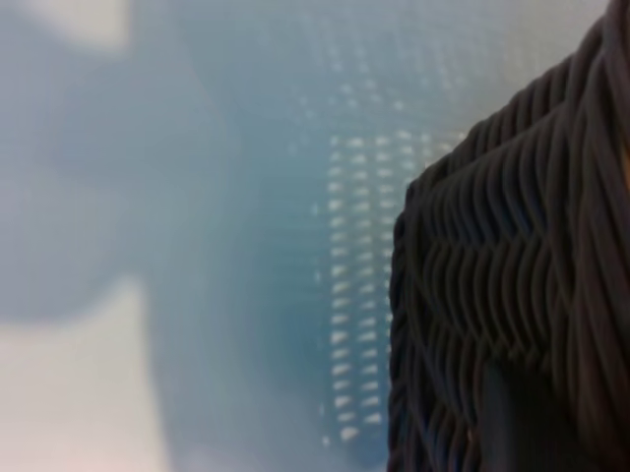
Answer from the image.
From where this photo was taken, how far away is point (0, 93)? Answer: 11 centimeters
